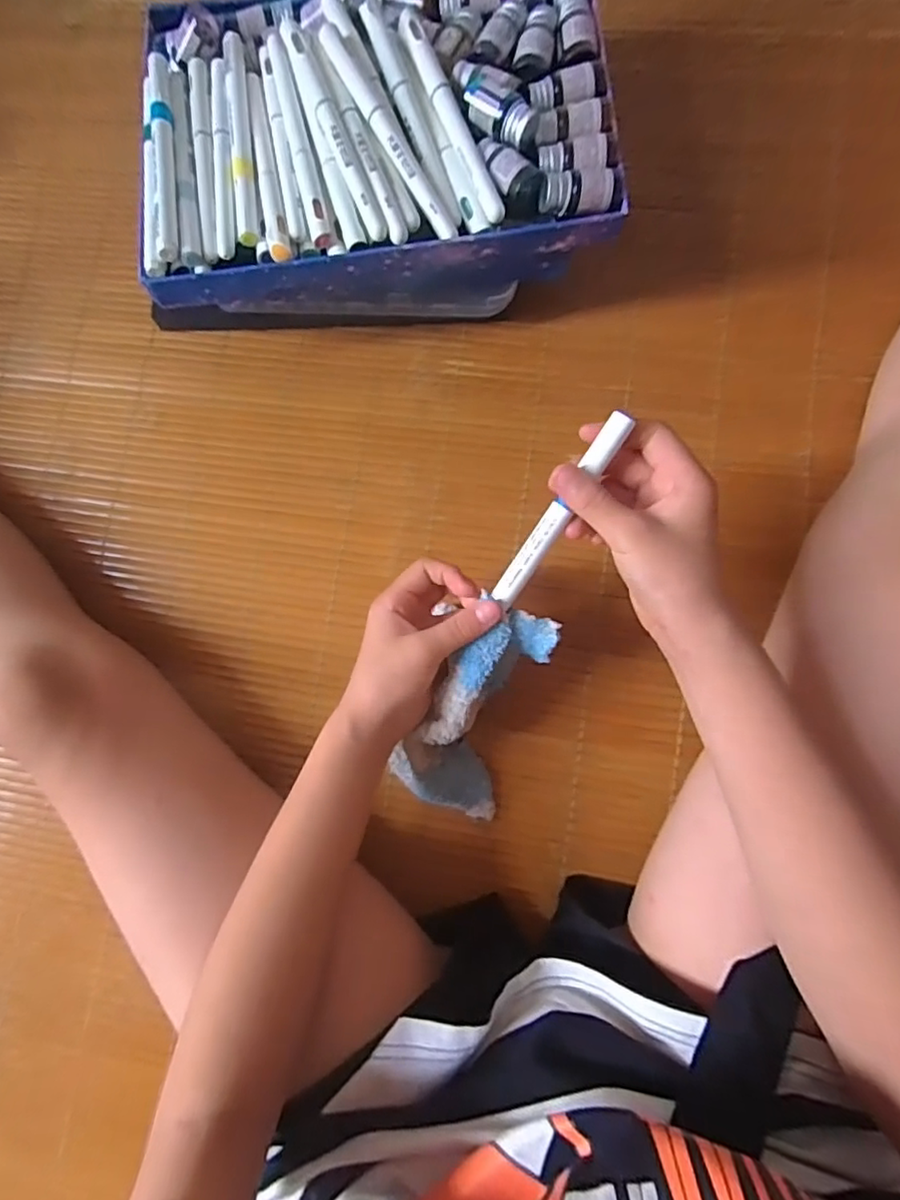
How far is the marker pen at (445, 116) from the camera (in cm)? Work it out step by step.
Edge pixels: (402, 9), (498, 224)
Actual size across the view ≈ 13.0 cm
Size in pixels = √((498 − 402)² + (224 − 9)²) = 235 px
Focal length ≈ 570 px
Depth = focal length × actual size / size in pixels = 570 × 13.0 / 235 = 31.5 cm
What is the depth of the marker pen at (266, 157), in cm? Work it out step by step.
Edge pixels: (257, 75), (280, 261)
Actual size across the view ≈ 10.8 cm
Size in pixels = √((280 − 257)² + (261 − 75)²) = 187 px
Depth = focal length × actual size / size in pixels = 570 × 10.8 / 187 = 32.9 cm
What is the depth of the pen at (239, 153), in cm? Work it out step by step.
Edge pixels: (233, 31), (249, 247)
Actual size across the view ≈ 12.6 cm
Size in pixels = √((249 − 233)² + (247 − 31)²) = 217 px
Depth = focal length × actual size / size in pixels = 570 × 12.6 / 217 = 33.1 cm
